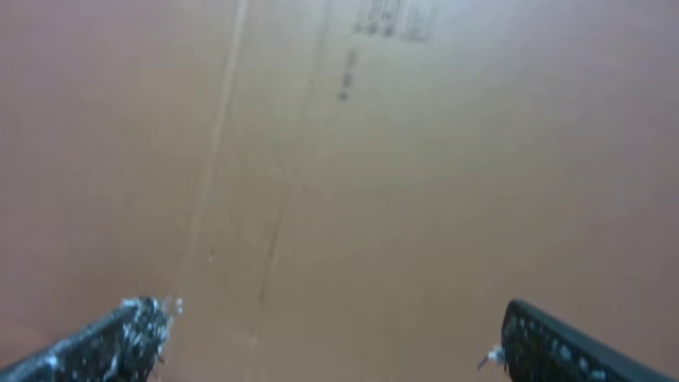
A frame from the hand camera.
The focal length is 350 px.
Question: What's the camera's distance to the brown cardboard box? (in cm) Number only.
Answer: 51.3

